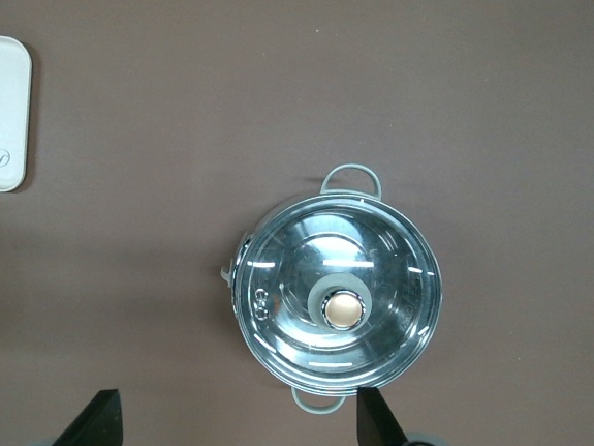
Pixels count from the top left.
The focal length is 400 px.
After a 20in push forward along its pointing axis, is the end effector still shy of the pot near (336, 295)? True or false?
false
For alignment with the pot, would you move the gripper left or right?
right
